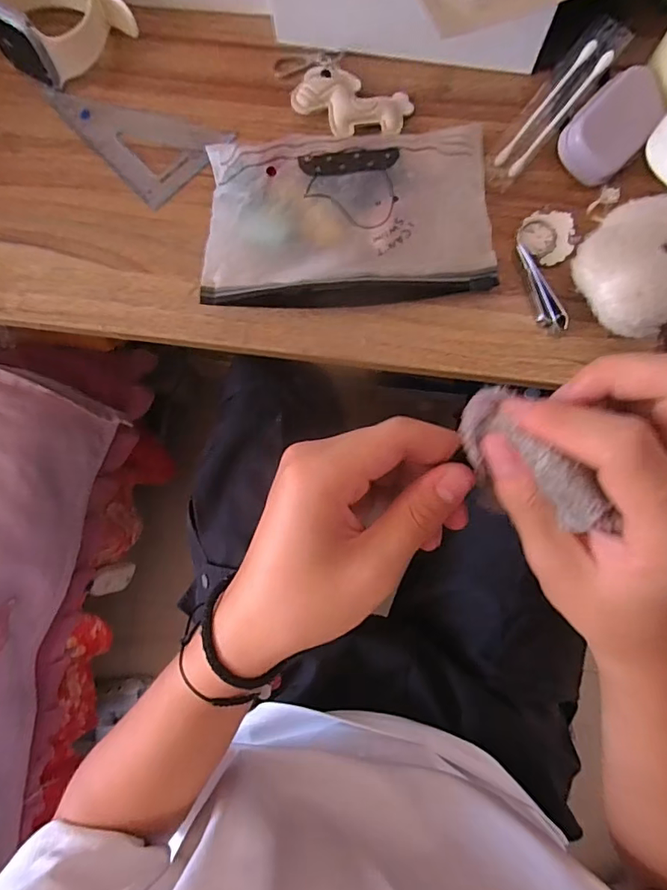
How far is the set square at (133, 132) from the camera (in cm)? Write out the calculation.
Edges: (44, 97), (206, 153)
Physical size across the line of sight: about 11.2 cm
Size in the image = sqrt((206 - 44)^2 + (153 - 97)^2) = 171 px
Focal length: about 490 px
Distance from the camera = focal length * physical size / size in the image = 490 * 11.2 / 171 = 32.1 cm
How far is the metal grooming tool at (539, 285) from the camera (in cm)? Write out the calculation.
Edges: (515, 246), (565, 331)
Physical size across the line of sight: about 5.7 cm
Size in the image = sqrt((565 - 515)^2 + (331 - 246)^2) = 99 px
Distance from the camera = focal length * physical size / size in the image = 490 * 5.7 / 99 = 28.2 cm
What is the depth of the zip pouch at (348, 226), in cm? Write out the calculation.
Edges: (204, 247), (492, 228)
Physical size across the line of sight: about 17.0 cm
Size in the image = sqrt((492 - 204)^2 + (247 - 228)^2) = 289 px
Distance from the camera = focal length * physical size / size in the image = 490 * 17.0 / 289 = 28.8 cm
